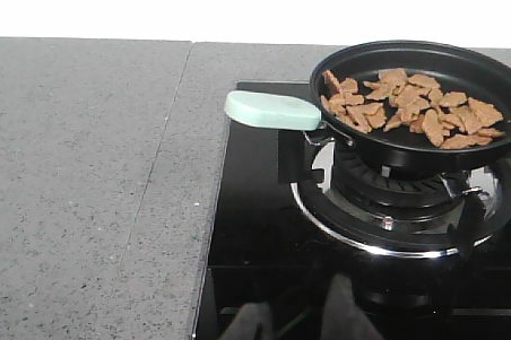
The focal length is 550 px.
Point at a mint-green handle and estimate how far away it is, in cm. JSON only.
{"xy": [252, 109], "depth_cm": 31.5}
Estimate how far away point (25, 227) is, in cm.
41.8
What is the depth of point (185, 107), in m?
0.55
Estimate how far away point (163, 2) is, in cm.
63.5
